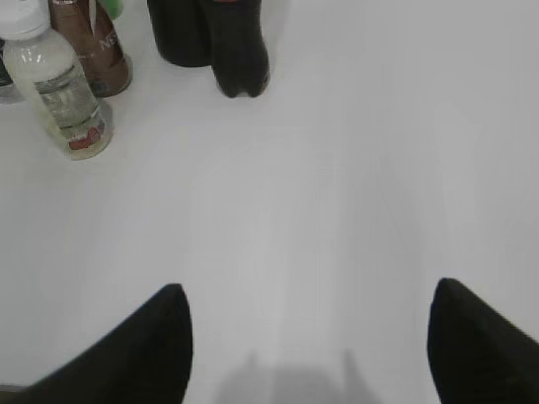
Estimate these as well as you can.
Question: Moving right, would the white cap at pixel column 25, row 19 be retreating from the gripper? Return JSON.
Answer: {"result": false}

Question: Toward which side of the photo does the bottle at pixel column 42, row 64 have to be moved to sit in line with the gripper? Return JSON.
Answer: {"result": "right"}

Question: Should the gripper move down or up in the image if it needs to back off from the white cap at pixel column 25, row 19? Return JSON.
Answer: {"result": "down"}

